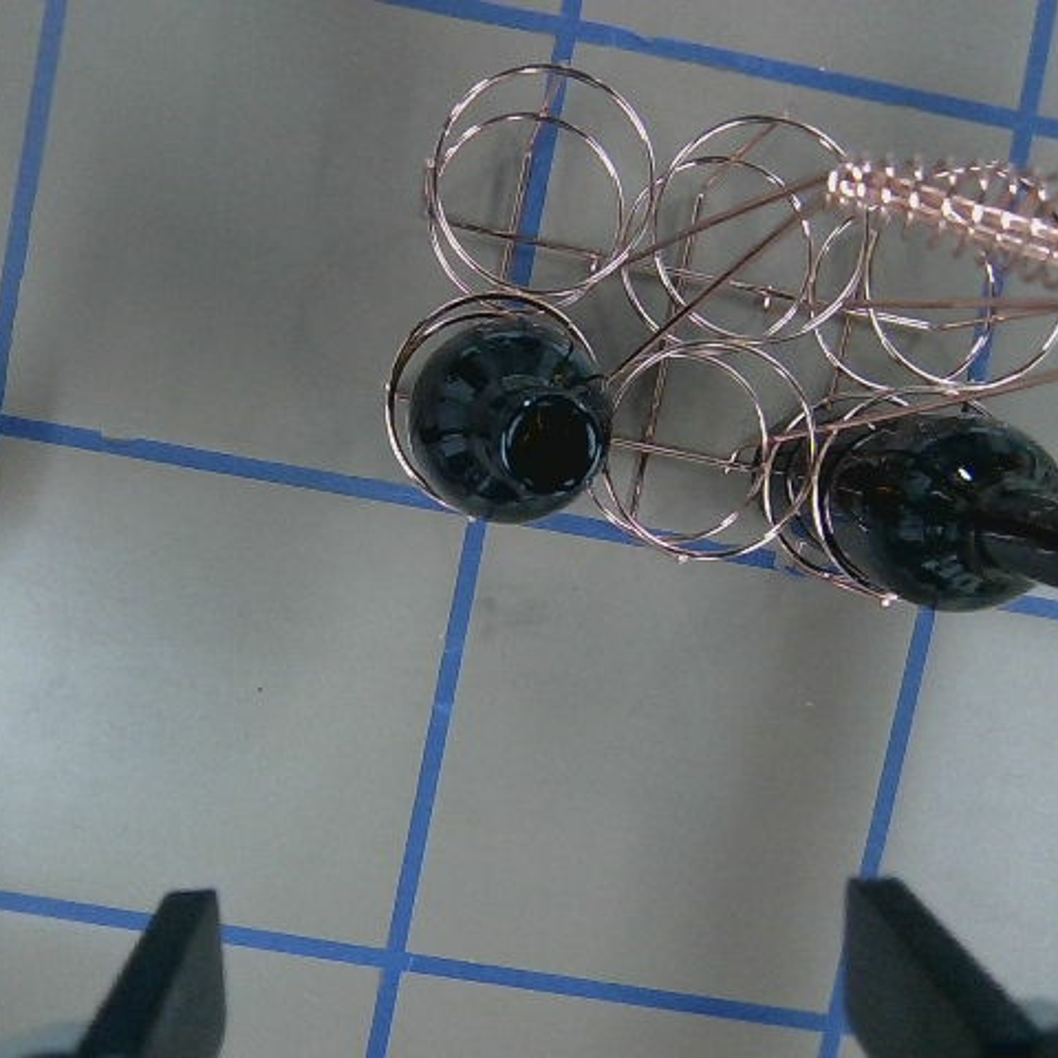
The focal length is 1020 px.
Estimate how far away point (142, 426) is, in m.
0.498
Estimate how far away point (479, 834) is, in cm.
52.1
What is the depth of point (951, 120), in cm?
50.3
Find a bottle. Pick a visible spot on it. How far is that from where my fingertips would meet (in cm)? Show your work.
Where the fingertips would meet: at (527, 905), depth ~ 16.0 cm
Bottle: at (512, 417), depth ~ 25.6 cm
Ahead = object depth - fingertip depth = 25.6 - 16.0 = 9.6 cm
Right of the fingertips ~ 0.3 cm
Down from the fingertips ~ -8.6 cm
Straight-line distance = sqrt(ahead**2 + right**2 + down**2) = sqrt(9.6**2 + 0.3**2 + (-8.6)**2) = 12.9 cm
